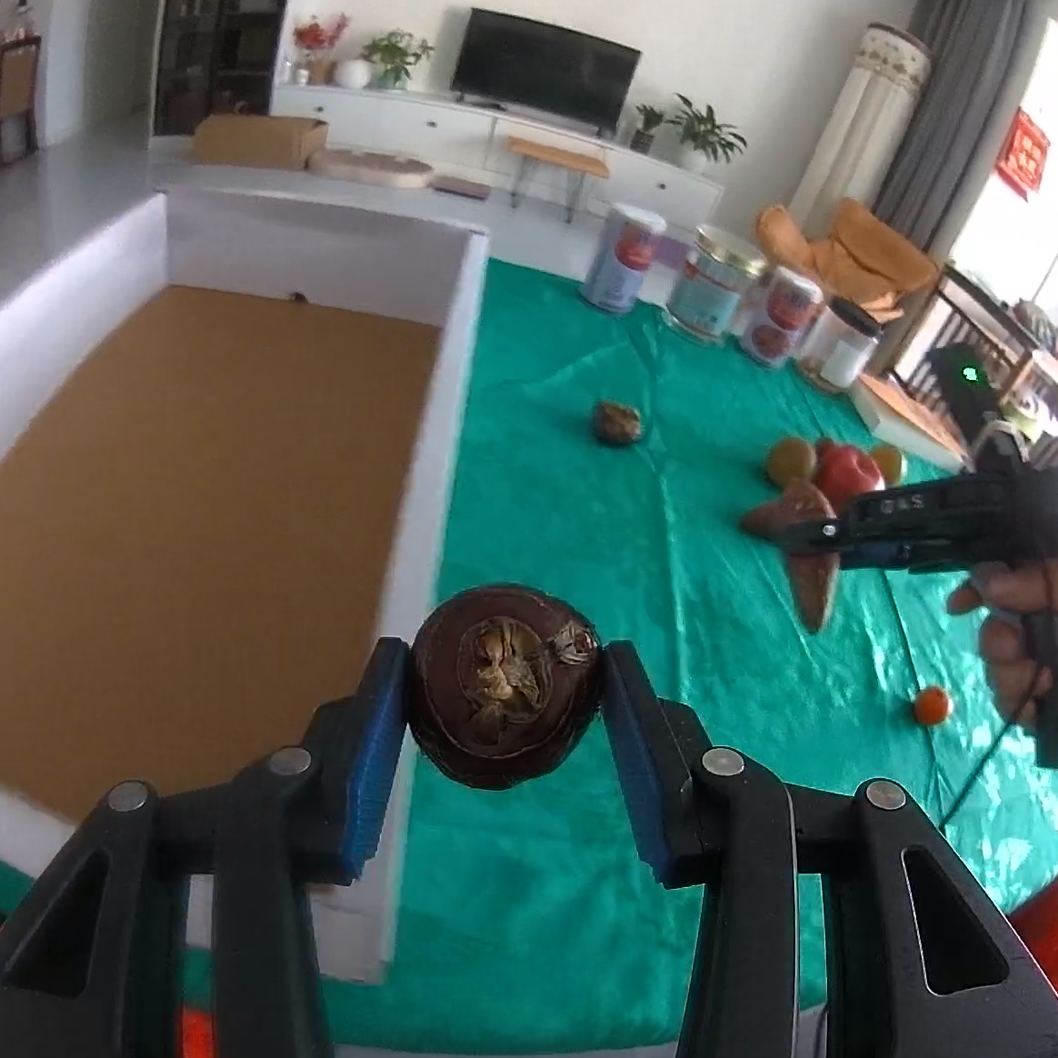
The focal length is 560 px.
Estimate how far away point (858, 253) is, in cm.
199.1
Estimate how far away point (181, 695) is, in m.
0.225
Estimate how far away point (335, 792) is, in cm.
7.1
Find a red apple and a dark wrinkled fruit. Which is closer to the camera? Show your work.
Red apple: pixel (850, 472), depth ≈ 43.0 cm
Dark wrinkled fruit: pixel (506, 661), depth ≈ 10.6 cm
Comparison: 10.6 < 43.0
Answer: dark wrinkled fruit
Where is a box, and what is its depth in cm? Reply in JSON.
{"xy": [238, 140], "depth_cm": 204.8}
